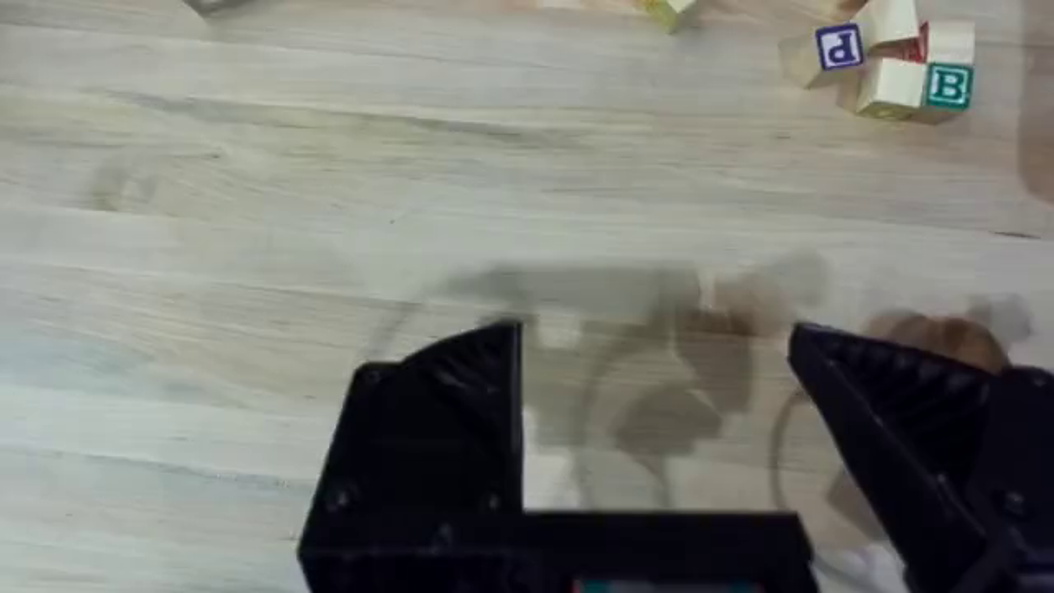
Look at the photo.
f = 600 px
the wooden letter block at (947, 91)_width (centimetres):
3.1
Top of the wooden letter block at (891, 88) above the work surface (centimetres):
3.0
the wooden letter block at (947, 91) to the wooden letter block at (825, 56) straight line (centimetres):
8.3
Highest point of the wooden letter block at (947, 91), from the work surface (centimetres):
3.1
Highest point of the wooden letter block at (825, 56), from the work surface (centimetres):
3.1
